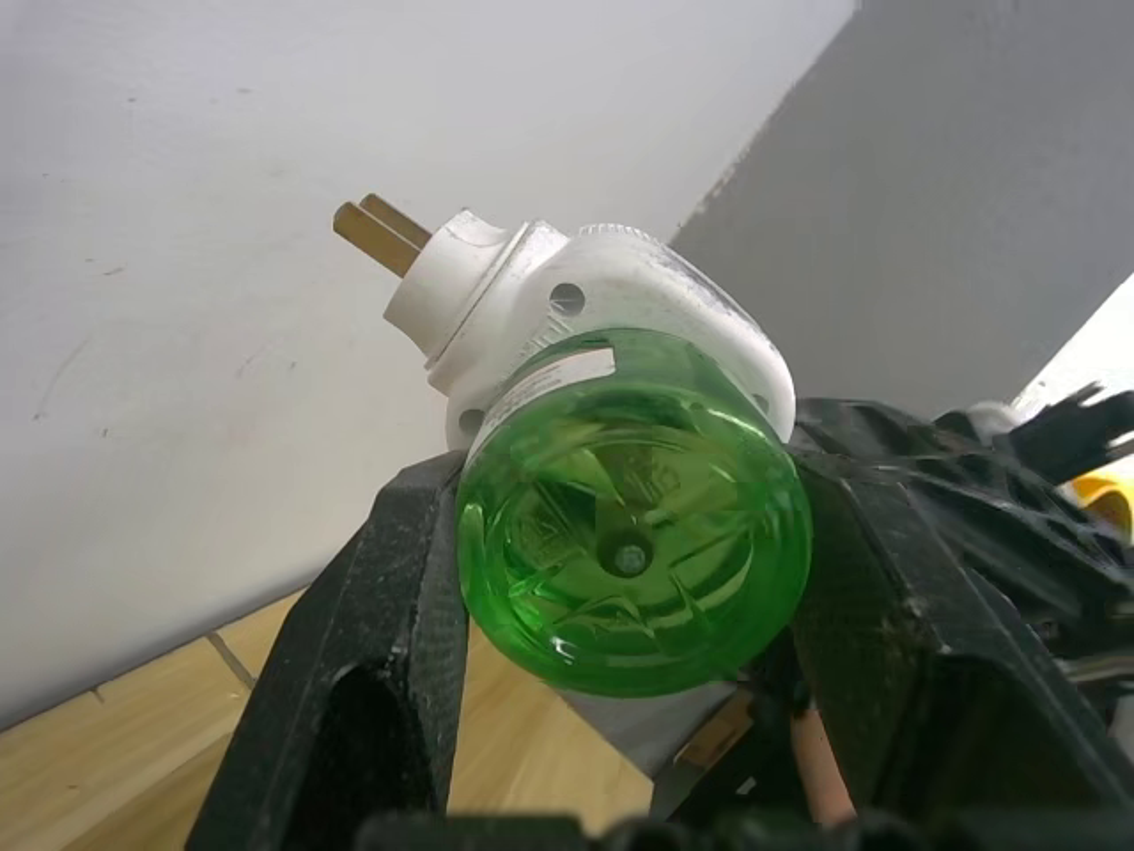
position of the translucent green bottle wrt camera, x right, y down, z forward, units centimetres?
(0.9, 1.4, 8.4)
